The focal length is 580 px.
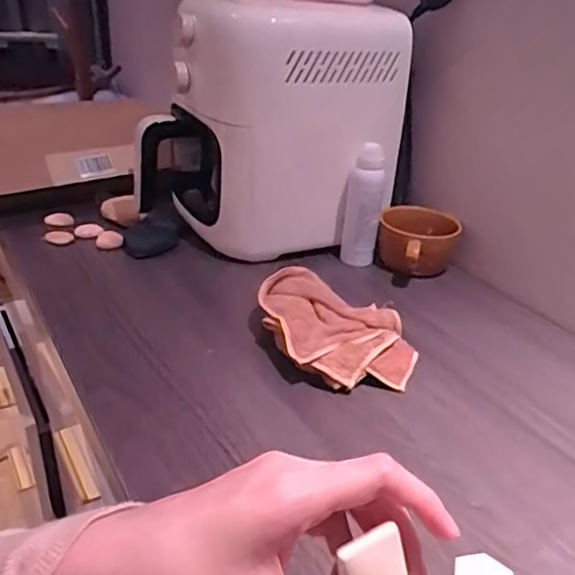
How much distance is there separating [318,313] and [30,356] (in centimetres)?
66.6

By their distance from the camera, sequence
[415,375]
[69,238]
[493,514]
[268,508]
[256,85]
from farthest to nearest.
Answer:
[69,238] > [256,85] > [415,375] > [493,514] > [268,508]

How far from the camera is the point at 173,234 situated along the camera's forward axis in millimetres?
782

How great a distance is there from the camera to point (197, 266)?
72.4cm

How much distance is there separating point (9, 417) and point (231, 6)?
1.209 meters

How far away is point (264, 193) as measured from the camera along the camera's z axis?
712 millimetres

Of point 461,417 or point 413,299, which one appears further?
point 413,299

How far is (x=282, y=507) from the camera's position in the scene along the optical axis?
23.6cm

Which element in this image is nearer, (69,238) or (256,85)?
(256,85)

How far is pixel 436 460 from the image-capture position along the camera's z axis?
46.5 cm

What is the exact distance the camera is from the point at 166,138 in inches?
28.86

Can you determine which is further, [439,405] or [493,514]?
[439,405]

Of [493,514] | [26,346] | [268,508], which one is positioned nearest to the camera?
[268,508]

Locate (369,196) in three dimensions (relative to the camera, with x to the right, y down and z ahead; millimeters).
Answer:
(100, -112, 710)

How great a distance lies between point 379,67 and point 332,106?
7.2cm

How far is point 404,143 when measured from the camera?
2.497 ft

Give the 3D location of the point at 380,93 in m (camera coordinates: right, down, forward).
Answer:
(0.111, -0.229, 0.689)

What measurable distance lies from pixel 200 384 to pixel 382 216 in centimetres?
33.2

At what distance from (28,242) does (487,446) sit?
59.7 cm

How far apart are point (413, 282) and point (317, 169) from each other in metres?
0.184

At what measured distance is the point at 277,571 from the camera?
23.8 centimetres

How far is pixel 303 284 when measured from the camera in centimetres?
61.8

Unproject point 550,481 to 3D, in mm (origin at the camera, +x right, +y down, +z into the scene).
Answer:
(209, 154, 456)
